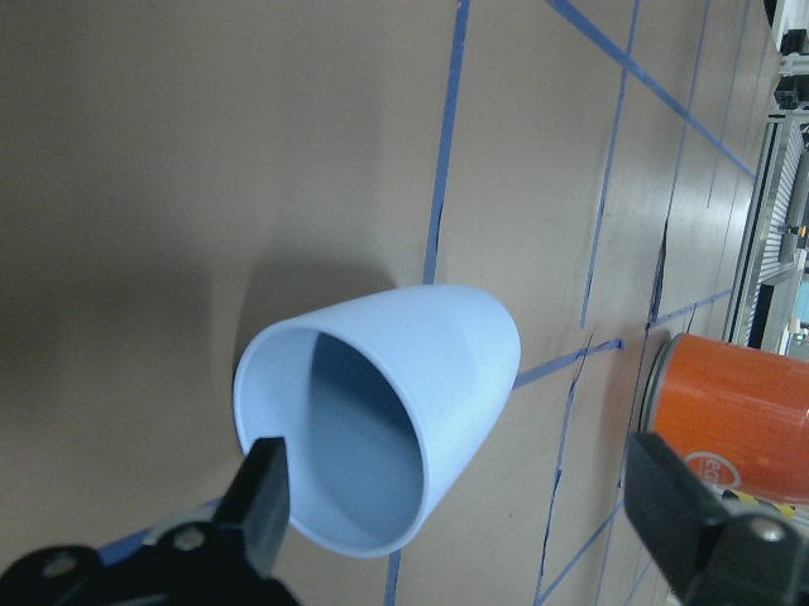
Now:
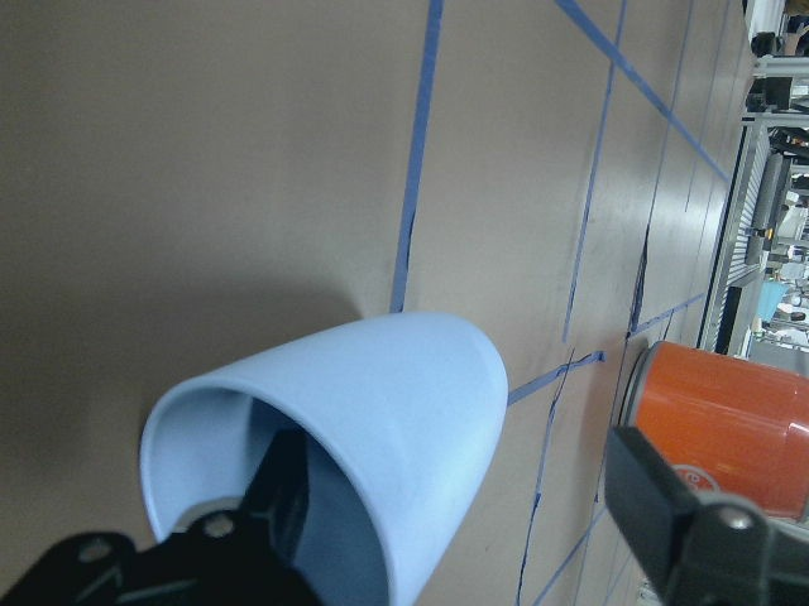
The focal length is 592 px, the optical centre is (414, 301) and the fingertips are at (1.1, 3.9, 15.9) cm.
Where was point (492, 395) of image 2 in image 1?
[505, 353]
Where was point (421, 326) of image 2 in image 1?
[448, 295]
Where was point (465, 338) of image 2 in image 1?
[483, 306]
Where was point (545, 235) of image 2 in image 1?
[561, 227]
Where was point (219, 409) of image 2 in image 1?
[291, 354]
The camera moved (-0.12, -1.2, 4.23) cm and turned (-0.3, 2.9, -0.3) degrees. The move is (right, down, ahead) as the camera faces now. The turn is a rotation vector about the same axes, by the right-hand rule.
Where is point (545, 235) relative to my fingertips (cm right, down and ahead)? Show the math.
Same point in image 1: (561, 227)
Lens distortion: small
Without the rotation = (561, 227) rotated by (0.3, -2.9, 0.3) degrees = (530, 225)
Shift in x = 530 - 545 = -15 px
Pixels from centre = 530 - 414 = 116 px
Depth = (focal length * move right - pixels from centre * move ahead) / shift = (592 * (-0.12) - 116 * 4.23) / (-15) = (-71.04 - 490.68) / (-15) = -561.72 / (-15) = 37.4 cm
Right of the camera = (x - centre x) * depth / focal length = (545 - 414) * 37.4 / 592 = 8.3 cm
Down from the camera = (y - centre y) * depth / focal length = (235 - 301) * 37.4 / 592 = -4.2 cm
From the fingertips = (right, down, depth) - fingertips = (8.3, -4.2, 37.4) - (1.1, 3.9, 15.9) = (7.2, -8.1, 21.5) cm
Would closing now pinch that exact spot? no
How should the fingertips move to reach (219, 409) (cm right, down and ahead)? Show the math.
Same point in image 1: (291, 354)
Lens distortion: small
Without the rotation = (291, 354) rotated by (0.3, -2.9, 0.3) degrees = (259, 351)
Shift in y = 351 - 409 = -58 px
Pixels from centre = 351 - 301 = 50 px
Depth = (focal length * move down - pixels from centre * move ahead) / shift = (592 * (-1.2) - 50 * 4.23) / (-58) = (-710.4 - 211.5) / (-58) = -921.9 / (-58) = 15.9 cm
Right of the camera = (x - centre x) * depth / focal length = (219 - 414) * 15.9 / 592 = -5.2 cm
Down from the camera = (y - centre y) * depth / focal length = (409 - 301) * 15.9 / 592 = 2.9 cm
From the fingertips = (right, down, depth) - fingertips = (-5.2, 2.9, 15.9) - (1.1, 3.9, 15.9) = (-6.3, -1.0, 0.0) cm
Would closing now pinch that exact spot? no
